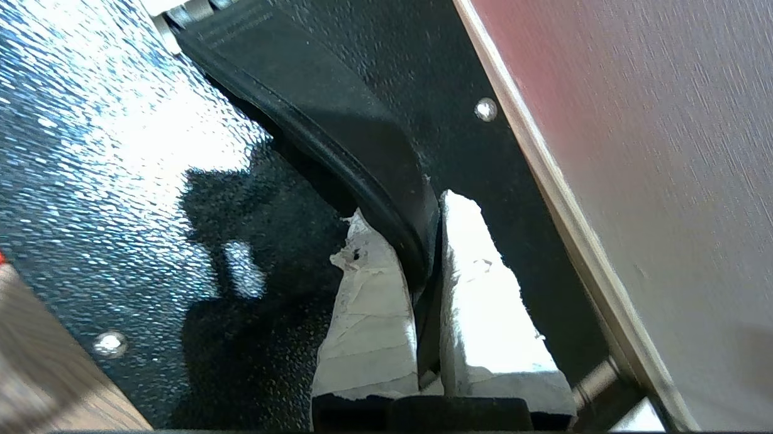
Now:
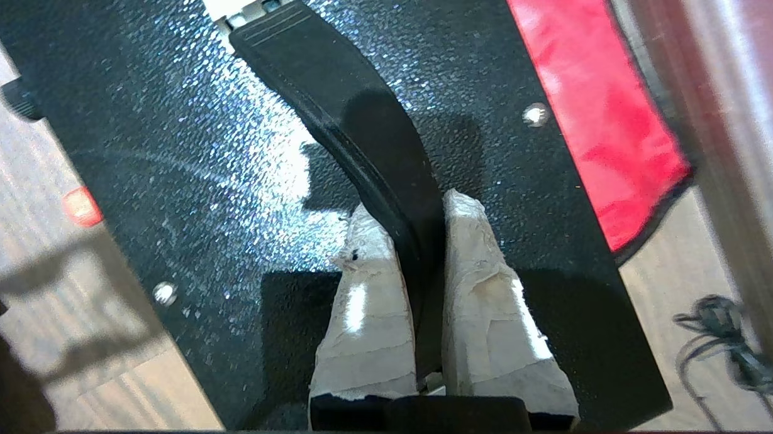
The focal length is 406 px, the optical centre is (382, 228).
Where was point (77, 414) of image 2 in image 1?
out of view
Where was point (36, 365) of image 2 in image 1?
out of view
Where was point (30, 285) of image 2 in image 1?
out of view
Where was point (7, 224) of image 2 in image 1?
out of view
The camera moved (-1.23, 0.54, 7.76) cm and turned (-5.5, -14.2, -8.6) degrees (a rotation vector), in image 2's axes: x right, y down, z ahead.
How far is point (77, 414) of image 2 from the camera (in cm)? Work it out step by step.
In image 1: out of view, so can't triangulate
Depth ≈ 43.0 cm
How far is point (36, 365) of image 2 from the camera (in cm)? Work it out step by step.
In image 1: out of view, so can't triangulate
Depth ≈ 42.2 cm
